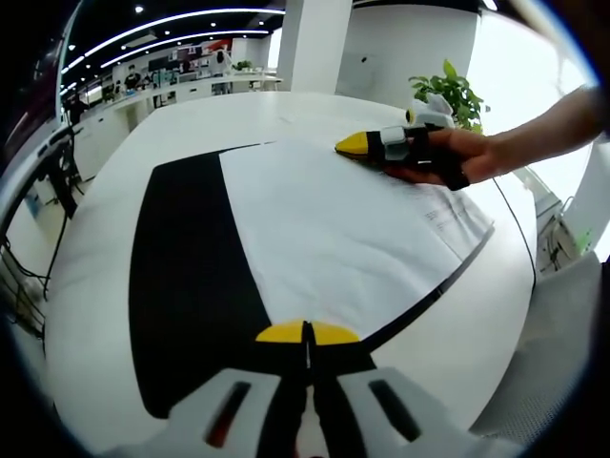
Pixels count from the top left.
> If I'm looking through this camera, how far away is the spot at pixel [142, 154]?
Approx. 27.2 cm.
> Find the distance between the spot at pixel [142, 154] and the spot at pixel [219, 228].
Approx. 29.9 cm.
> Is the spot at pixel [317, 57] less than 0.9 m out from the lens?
Nope.
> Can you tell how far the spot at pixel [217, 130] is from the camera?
Approx. 35.4 cm.
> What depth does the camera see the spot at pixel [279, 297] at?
Approx. 13.2 cm.
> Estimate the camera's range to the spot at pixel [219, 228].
Approx. 17.0 cm.
